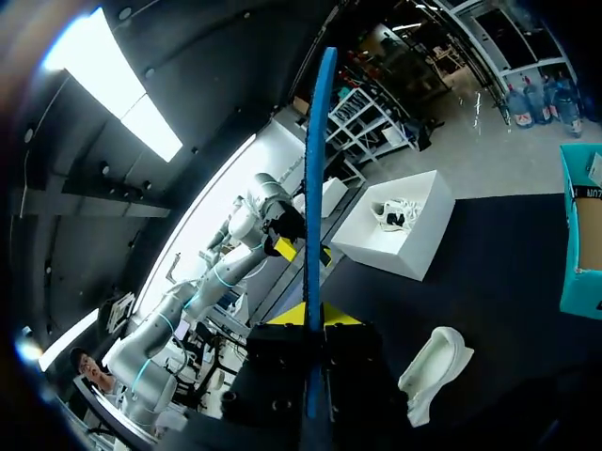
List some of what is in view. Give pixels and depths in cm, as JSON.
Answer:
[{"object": "shoe", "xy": [435, 370], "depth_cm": 25.9}, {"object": "insole", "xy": [315, 168], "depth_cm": 8.2}, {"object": "white shoebox", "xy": [394, 226], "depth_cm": 70.3}]

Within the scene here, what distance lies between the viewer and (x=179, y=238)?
3952mm

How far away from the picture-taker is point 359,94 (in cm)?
264.4

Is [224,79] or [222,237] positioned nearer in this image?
[222,237]

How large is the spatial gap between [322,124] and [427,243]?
0.502m

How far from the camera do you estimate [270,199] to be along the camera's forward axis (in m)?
0.458

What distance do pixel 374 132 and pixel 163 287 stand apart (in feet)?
20.579

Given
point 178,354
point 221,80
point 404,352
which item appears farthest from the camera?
point 178,354

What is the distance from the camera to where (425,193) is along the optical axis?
1.863 feet

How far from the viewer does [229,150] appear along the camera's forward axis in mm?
4210

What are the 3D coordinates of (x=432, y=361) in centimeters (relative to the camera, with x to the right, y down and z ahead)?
(23.0, 25.7, 27.6)

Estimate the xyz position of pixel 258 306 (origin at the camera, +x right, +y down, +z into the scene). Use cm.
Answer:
(-43.5, 57.6, 138.6)

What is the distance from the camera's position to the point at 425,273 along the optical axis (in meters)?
0.480

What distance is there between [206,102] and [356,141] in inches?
125.21

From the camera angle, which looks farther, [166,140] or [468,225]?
[166,140]

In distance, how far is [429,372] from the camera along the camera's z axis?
0.869 ft

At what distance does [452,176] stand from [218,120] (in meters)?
4.714

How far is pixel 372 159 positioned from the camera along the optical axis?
13.227 ft
